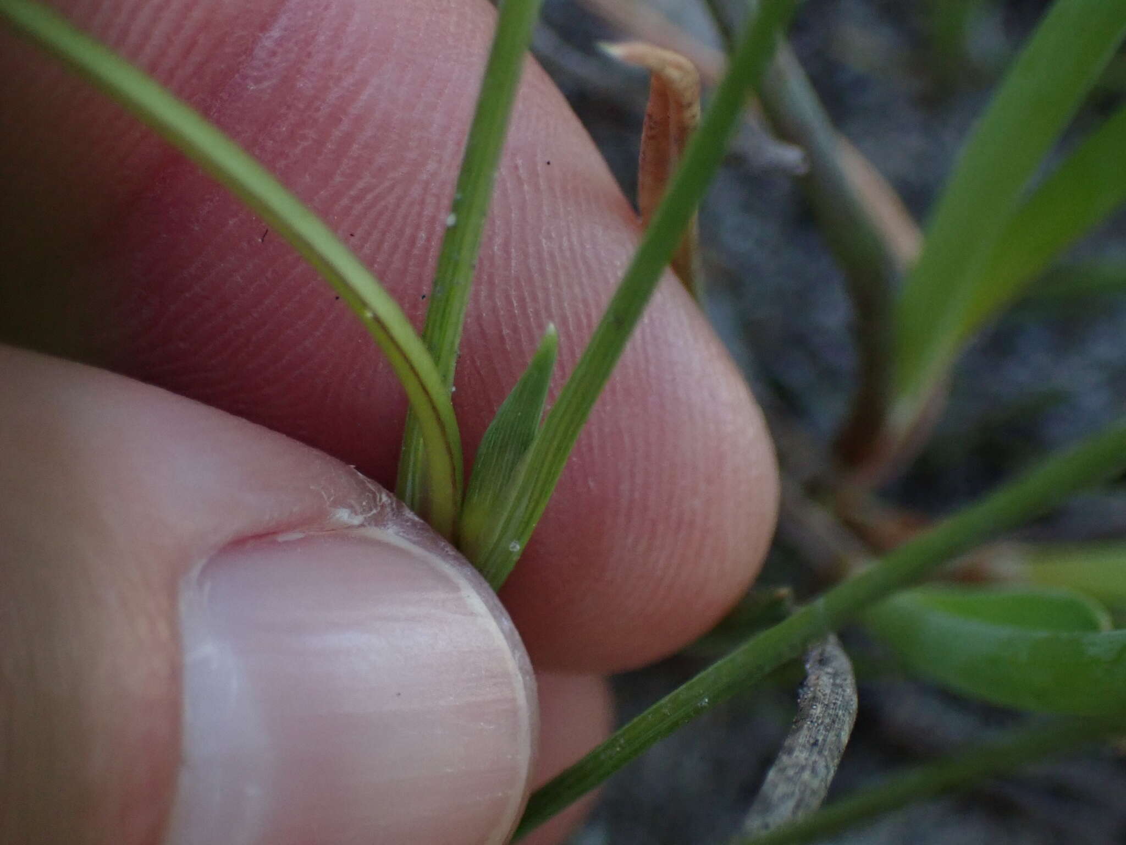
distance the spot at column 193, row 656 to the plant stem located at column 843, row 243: 1.6 in.
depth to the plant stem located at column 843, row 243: 3.1 in.
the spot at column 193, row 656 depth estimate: 2.2 in.
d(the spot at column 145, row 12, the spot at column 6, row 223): 0.4 in.
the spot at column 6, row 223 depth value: 2.6 in.
